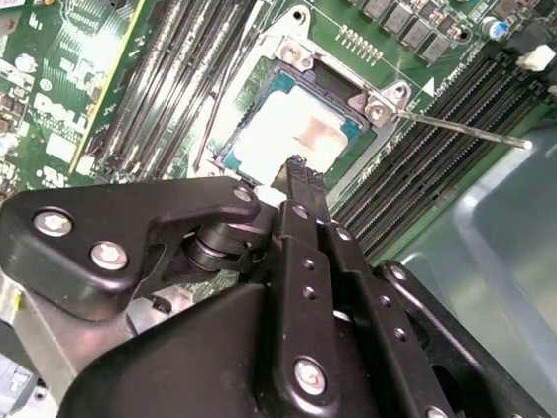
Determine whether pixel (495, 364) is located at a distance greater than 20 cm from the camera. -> No
